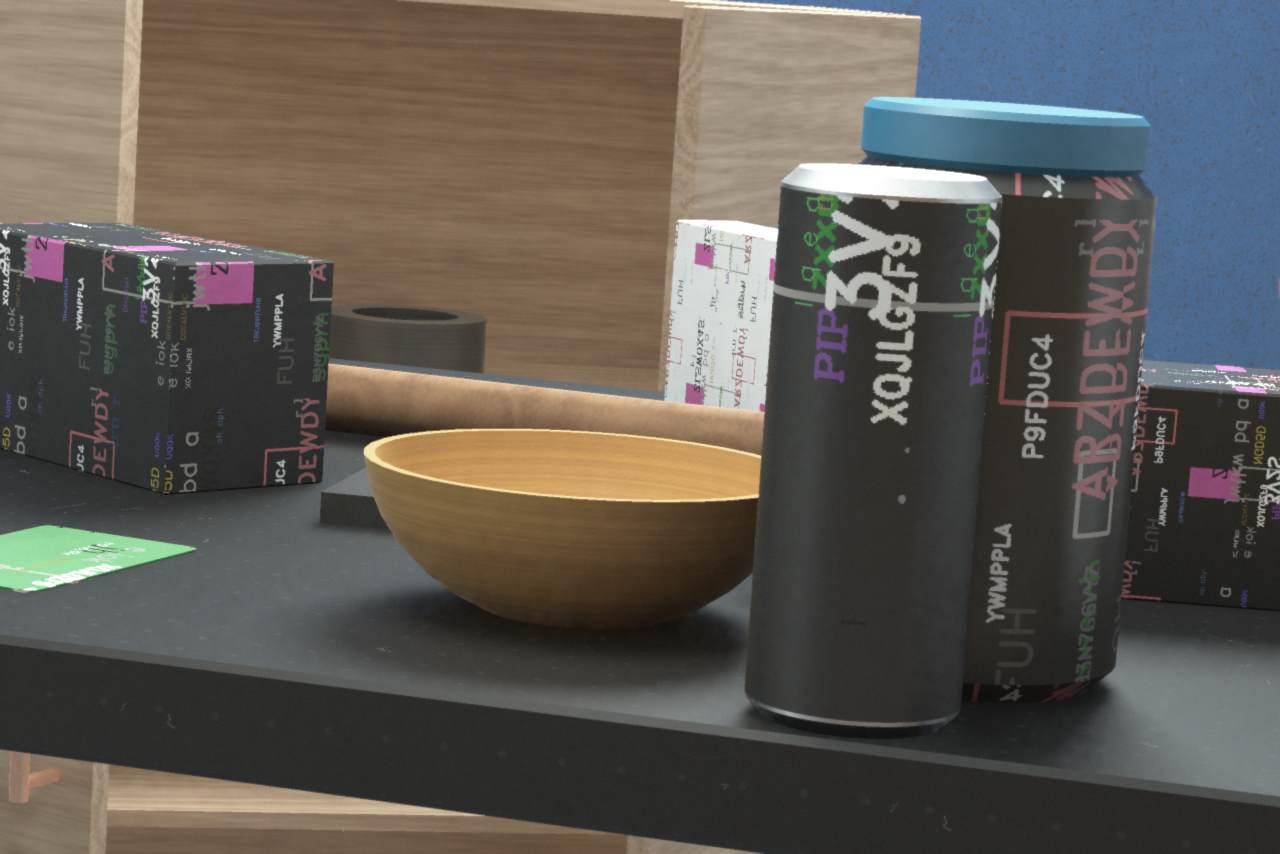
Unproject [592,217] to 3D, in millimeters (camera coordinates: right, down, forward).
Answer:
(-36, -158, 2406)

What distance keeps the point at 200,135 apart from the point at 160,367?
4.393ft

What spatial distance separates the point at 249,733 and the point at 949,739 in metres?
0.174

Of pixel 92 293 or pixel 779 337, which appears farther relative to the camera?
pixel 92 293

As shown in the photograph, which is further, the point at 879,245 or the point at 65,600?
the point at 65,600

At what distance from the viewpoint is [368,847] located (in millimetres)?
2449

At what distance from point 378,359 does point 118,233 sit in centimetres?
109.2

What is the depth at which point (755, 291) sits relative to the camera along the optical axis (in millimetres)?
1224

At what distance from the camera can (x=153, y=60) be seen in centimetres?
233.1

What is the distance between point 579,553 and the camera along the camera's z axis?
83.4cm

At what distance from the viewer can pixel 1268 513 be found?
0.956 metres

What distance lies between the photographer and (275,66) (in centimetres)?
234.8

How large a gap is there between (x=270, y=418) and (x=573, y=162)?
135.5 centimetres

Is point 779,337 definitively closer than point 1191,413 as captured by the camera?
Yes

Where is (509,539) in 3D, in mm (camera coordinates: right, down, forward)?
(-34, 30, 836)

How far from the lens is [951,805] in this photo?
0.750 metres

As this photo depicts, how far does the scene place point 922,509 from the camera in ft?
2.466
